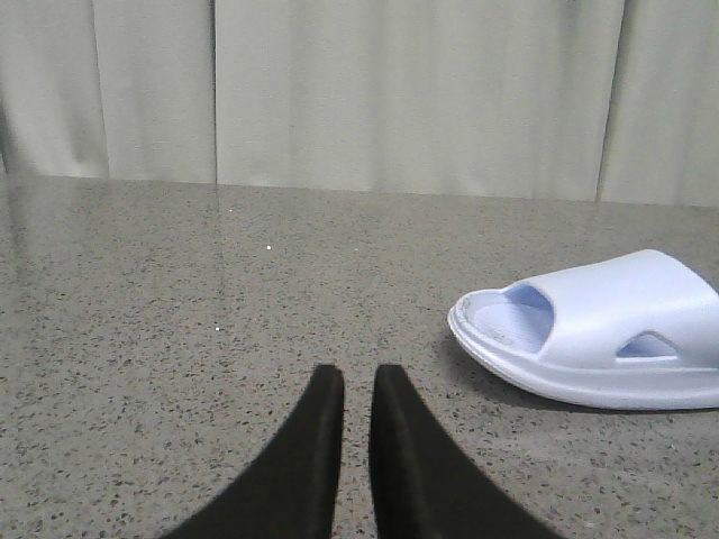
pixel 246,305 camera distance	35.9 centimetres
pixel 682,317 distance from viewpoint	26.7 centimetres
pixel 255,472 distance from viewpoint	7.4 centimetres
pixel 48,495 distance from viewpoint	21.1 centimetres
